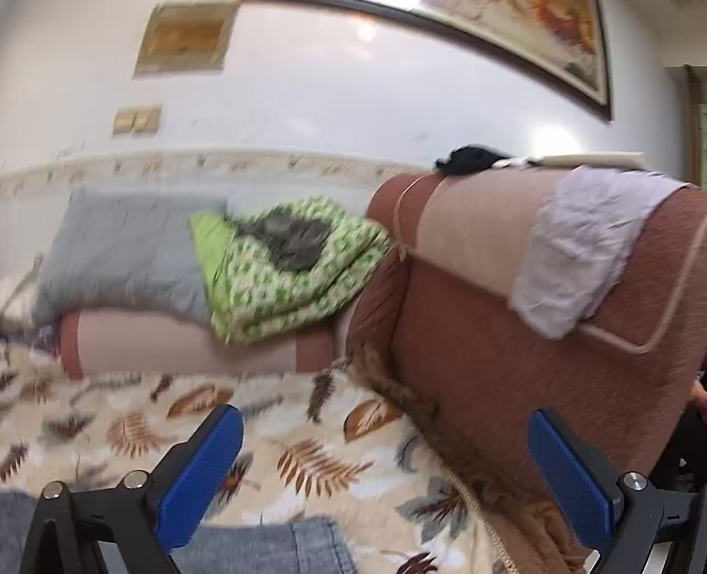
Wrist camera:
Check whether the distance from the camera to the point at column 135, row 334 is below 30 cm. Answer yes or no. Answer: No
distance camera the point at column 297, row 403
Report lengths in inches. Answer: About 29.0 in
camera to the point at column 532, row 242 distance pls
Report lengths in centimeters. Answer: About 39.5 cm
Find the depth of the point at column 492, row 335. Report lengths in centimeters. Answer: About 57.6 cm
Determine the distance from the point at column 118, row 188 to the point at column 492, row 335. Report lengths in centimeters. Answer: About 115.4 cm
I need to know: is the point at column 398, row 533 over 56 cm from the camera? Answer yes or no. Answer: No
